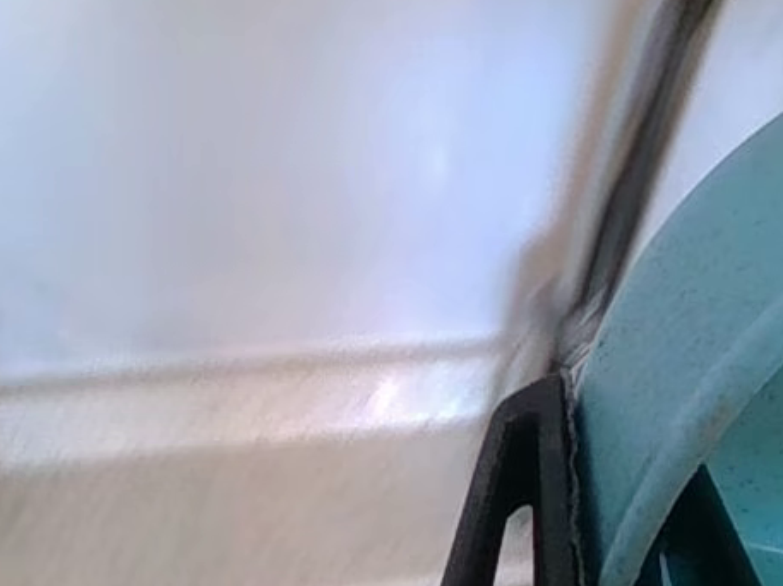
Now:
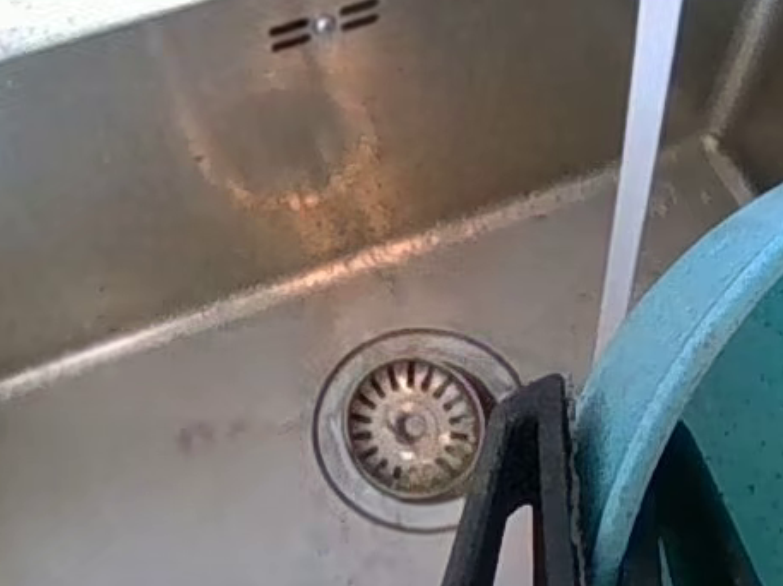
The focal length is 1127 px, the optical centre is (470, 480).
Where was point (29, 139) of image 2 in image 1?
out of view
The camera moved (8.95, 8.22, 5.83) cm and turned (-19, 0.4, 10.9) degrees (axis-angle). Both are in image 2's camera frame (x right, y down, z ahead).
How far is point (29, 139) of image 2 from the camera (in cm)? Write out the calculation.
Match in image 1: out of view, so can't triangulate
Depth by eye ≈ 46.6 cm
